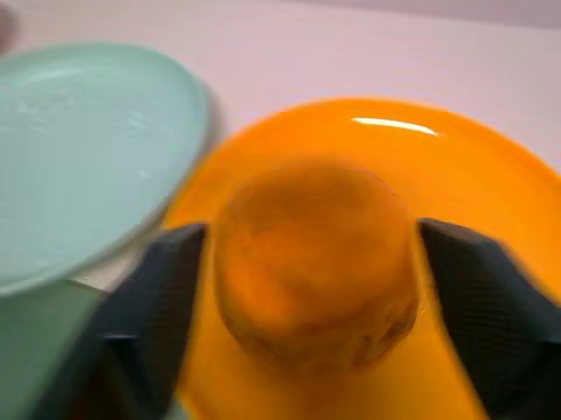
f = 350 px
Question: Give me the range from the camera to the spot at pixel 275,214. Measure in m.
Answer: 0.100m

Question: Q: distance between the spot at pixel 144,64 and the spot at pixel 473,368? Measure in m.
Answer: 0.264m

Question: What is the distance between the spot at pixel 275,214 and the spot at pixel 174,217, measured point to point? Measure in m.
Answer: 0.080m

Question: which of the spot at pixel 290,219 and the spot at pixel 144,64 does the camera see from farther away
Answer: the spot at pixel 144,64

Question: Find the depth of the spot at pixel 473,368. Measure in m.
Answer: 0.076m

